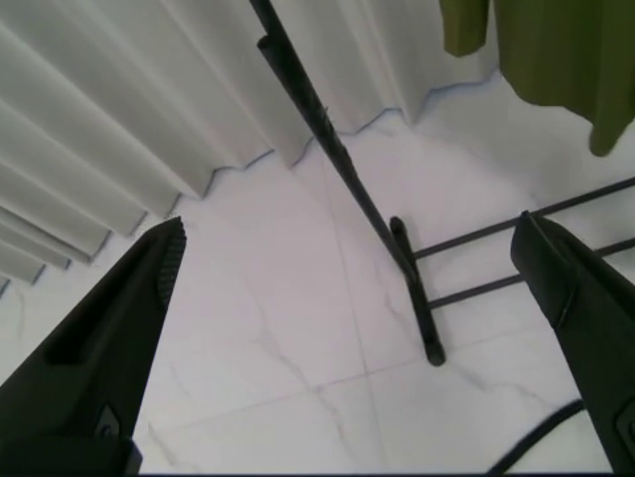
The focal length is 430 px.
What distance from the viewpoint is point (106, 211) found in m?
1.528

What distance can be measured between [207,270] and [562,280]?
1308 mm

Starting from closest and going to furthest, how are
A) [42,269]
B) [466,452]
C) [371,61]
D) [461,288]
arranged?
1. [466,452]
2. [461,288]
3. [371,61]
4. [42,269]

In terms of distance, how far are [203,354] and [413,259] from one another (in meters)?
0.663

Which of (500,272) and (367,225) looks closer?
(500,272)

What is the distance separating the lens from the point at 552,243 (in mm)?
195

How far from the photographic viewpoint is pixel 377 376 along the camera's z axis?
101.3cm

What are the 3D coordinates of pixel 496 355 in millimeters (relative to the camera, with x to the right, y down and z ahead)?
(392, 257, 934)

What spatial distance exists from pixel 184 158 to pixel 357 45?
662 mm

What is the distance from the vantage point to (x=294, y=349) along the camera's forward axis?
113.8 cm

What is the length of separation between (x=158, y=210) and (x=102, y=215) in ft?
0.652

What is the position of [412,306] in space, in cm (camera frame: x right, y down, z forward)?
(23.4, 17.0, 106.2)

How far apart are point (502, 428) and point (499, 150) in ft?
2.344

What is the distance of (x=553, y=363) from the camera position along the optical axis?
88.2cm

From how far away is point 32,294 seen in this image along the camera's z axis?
67.37 inches

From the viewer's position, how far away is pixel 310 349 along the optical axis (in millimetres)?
1120

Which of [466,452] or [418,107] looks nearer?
[466,452]

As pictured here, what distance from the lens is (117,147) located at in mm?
1335

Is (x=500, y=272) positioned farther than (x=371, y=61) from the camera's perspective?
No

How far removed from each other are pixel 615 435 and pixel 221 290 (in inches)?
49.45

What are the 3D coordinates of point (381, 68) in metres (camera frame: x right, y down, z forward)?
(0.188, -0.497, 1.251)

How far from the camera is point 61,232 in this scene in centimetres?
154.9

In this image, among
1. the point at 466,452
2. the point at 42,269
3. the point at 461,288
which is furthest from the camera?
the point at 42,269
